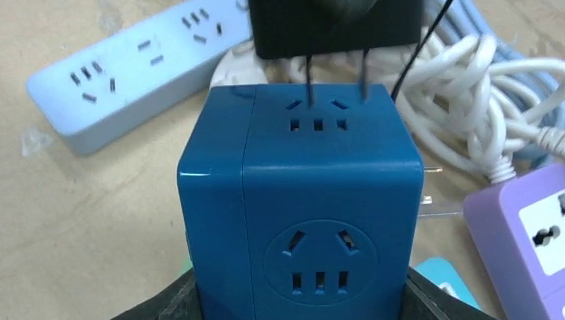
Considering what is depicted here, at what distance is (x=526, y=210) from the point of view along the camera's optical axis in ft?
0.655

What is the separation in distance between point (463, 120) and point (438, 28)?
0.378ft

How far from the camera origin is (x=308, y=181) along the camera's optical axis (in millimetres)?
101

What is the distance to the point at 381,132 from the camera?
0.114 meters

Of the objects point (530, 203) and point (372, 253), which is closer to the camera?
point (372, 253)

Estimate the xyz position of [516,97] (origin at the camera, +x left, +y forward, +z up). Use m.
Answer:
(-0.150, 0.272, 0.040)

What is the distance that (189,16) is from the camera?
0.268 m

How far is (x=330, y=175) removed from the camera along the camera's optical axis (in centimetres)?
10.1

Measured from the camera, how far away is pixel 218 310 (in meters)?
0.119

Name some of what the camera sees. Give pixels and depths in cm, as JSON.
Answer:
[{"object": "blue cube socket", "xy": [297, 191], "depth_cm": 10.2}]

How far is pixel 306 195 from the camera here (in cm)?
10.3

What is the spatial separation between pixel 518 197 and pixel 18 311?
248mm

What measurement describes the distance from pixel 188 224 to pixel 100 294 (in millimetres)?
140

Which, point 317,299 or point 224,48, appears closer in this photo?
point 317,299

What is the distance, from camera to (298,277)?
11.4 cm

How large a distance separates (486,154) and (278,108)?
0.444ft

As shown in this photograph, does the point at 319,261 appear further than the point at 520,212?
No

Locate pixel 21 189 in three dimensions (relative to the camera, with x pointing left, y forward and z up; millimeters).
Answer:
(139, 238, -16)
